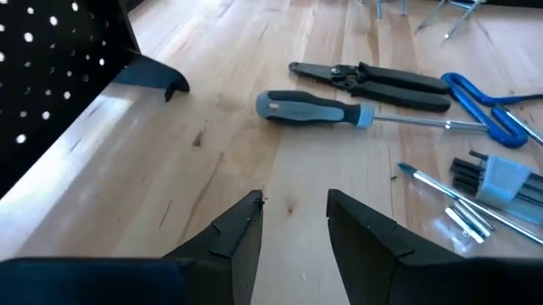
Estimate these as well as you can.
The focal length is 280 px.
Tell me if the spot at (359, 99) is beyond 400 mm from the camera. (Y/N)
N.

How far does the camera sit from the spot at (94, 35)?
241 mm.

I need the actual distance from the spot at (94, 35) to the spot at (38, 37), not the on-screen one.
52 mm.

